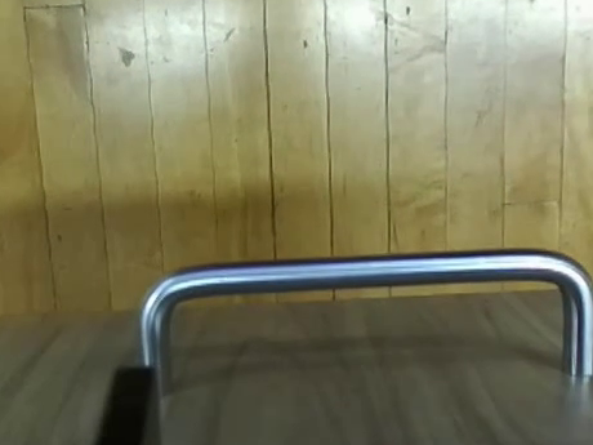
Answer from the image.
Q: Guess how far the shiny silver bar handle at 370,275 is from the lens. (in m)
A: 0.220
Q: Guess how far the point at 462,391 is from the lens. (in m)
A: 0.220
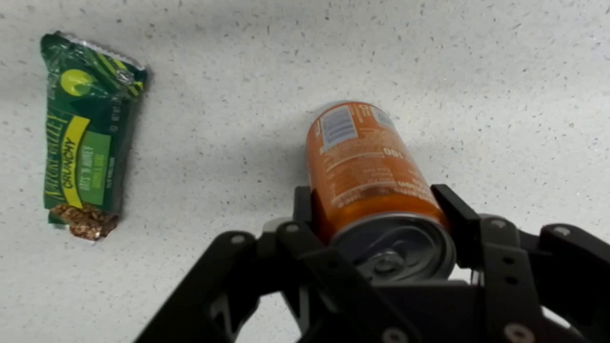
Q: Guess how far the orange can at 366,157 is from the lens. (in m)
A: 0.154
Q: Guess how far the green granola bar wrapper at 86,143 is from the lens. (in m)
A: 0.192
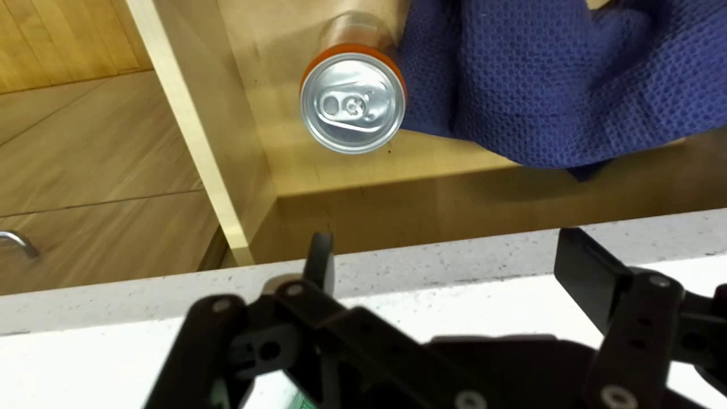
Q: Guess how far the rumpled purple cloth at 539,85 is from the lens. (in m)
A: 0.256
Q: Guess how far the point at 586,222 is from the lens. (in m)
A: 0.329
